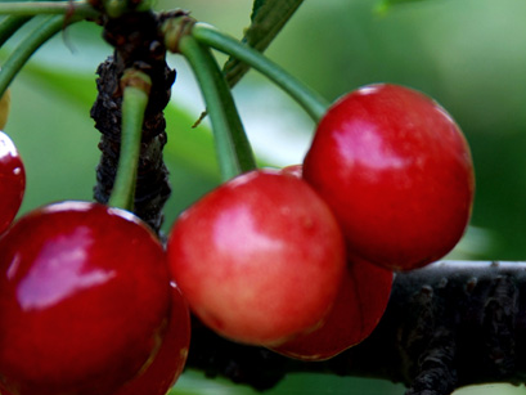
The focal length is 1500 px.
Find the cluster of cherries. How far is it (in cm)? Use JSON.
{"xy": [116, 268], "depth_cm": 16.1}
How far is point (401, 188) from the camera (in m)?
0.160
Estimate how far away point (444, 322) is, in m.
0.230
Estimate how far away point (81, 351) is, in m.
0.161
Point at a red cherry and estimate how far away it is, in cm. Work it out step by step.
Position in the image: (72, 301)
Opposite edges: (13, 394), (129, 214)
Size in pixels = sqrt((129 - 13)**2 + (394 - 214)**2) = 214 px
Physical size ~ 2.3 cm
Depth = focal length * physical size / size in pixels = 1500 * 2.3 / 214 = 16.1 cm
